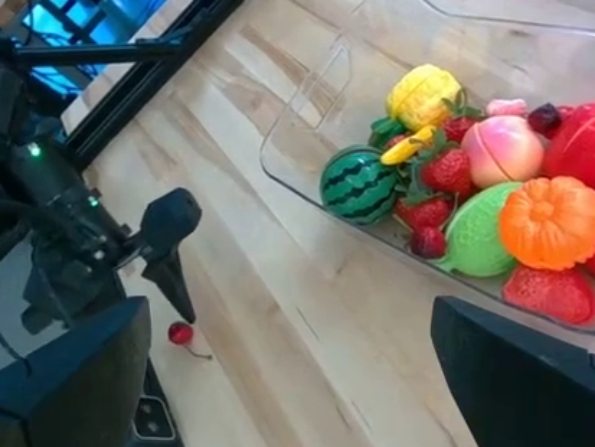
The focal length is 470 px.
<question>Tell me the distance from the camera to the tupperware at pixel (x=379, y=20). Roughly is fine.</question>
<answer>50 cm.</answer>
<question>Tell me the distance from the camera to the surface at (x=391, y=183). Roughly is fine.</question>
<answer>36 cm.</answer>
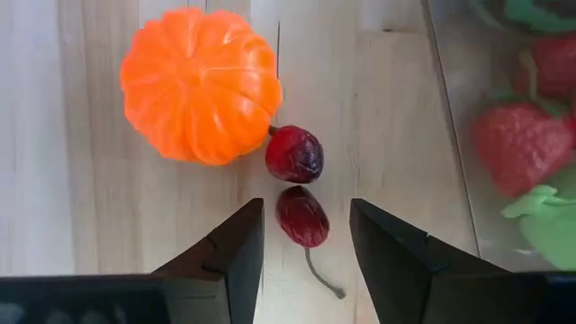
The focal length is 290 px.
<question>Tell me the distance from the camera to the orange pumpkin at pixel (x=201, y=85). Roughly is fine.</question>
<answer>8 cm.</answer>
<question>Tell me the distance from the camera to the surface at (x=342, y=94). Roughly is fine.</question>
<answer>12 cm.</answer>
